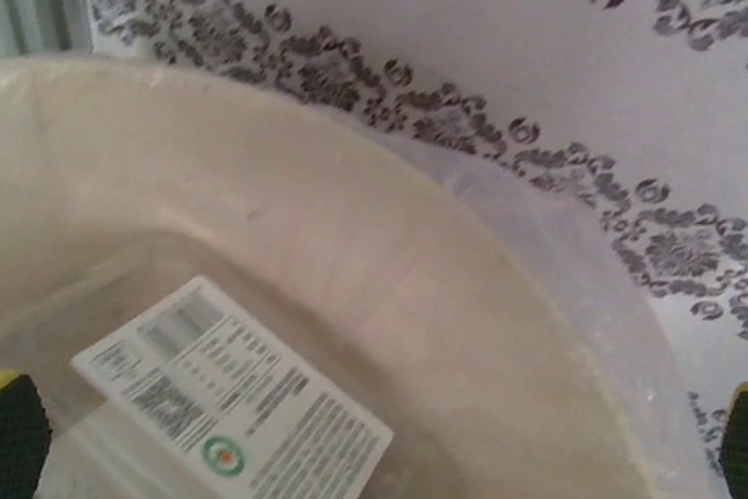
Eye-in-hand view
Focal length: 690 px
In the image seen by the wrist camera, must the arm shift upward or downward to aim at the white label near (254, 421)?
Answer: down
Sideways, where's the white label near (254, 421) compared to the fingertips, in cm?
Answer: left by 3.8
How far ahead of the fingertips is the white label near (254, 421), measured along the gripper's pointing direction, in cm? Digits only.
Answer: 8.0
